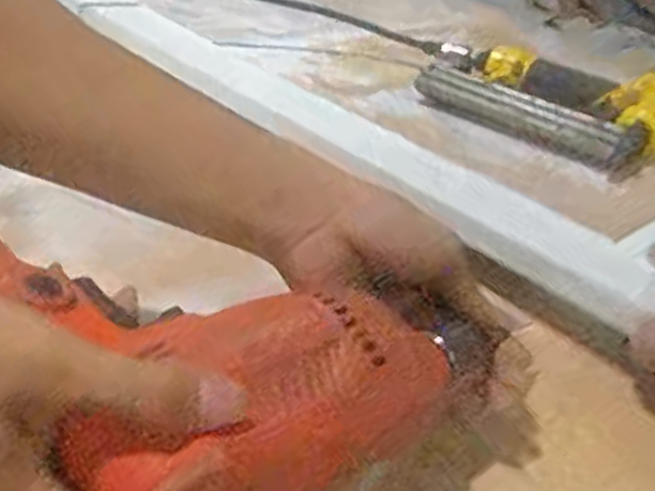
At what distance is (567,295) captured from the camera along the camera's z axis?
500mm

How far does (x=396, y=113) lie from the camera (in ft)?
2.768

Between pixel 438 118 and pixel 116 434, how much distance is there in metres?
0.633

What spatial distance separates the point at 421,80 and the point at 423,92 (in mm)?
16

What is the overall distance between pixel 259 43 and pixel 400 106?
0.201 meters

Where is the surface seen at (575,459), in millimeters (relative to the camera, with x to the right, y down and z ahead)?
(120, 103, 429)

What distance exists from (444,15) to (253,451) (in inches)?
42.66

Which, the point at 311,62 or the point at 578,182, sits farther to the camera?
the point at 311,62

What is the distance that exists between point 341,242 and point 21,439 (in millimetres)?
181

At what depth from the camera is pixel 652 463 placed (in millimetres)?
439

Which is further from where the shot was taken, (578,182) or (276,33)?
(276,33)

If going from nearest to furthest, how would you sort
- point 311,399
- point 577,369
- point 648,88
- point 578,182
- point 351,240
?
point 311,399
point 351,240
point 577,369
point 578,182
point 648,88

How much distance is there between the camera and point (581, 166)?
74.3 cm

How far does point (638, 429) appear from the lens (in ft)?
1.509

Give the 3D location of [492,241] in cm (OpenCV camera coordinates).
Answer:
(10.1, -0.4, 52.0)

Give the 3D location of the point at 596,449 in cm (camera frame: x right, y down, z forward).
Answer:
(13.4, 10.1, 44.0)

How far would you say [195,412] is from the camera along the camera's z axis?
24.8 cm

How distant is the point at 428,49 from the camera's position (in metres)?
0.912

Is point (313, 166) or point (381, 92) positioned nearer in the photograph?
point (313, 166)

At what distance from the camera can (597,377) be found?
1.614 feet

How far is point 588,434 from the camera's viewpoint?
0.448 meters

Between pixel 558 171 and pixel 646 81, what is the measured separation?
0.177m

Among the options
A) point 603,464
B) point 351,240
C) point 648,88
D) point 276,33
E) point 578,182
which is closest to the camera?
point 351,240
